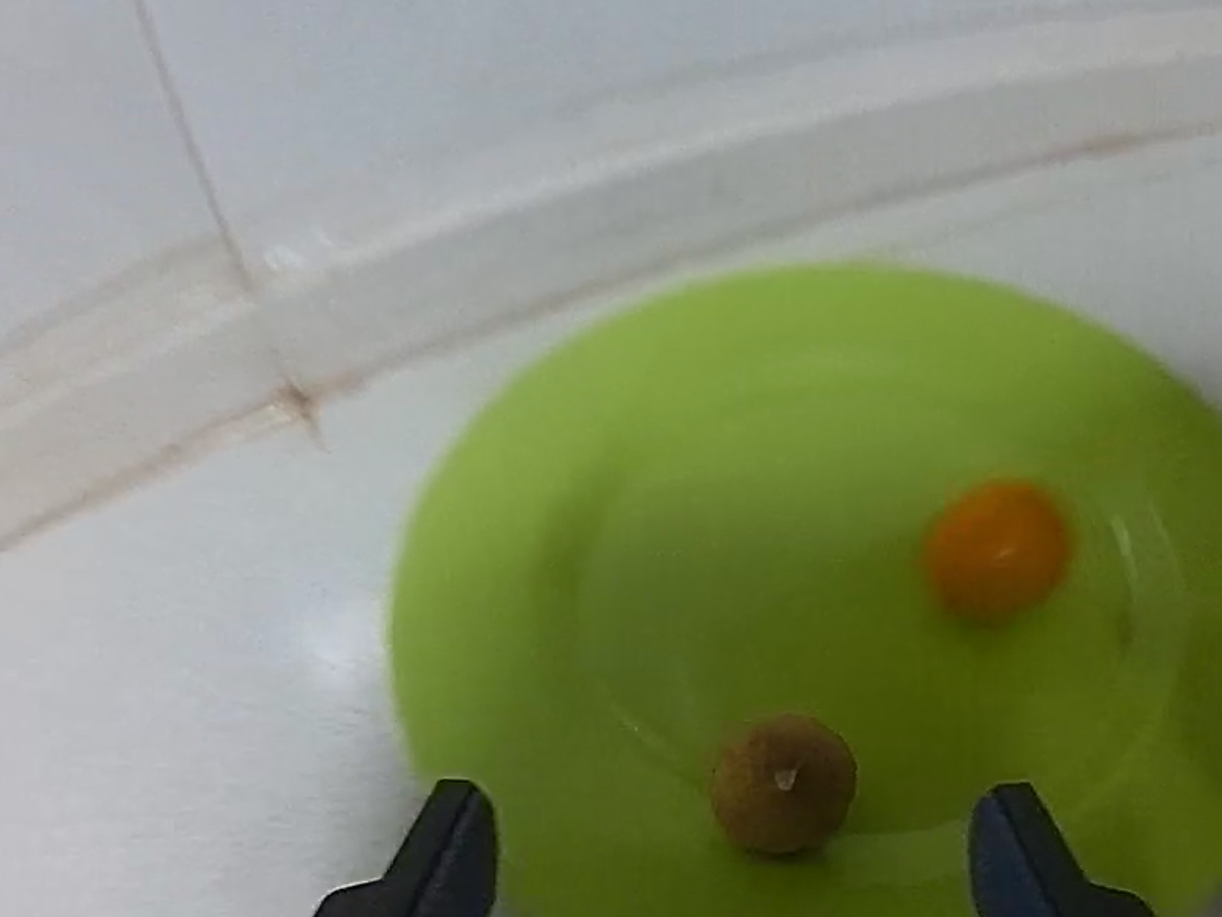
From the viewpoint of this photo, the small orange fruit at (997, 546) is 20.9cm away.
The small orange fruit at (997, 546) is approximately 3.6cm in width.
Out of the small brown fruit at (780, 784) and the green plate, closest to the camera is the small brown fruit.
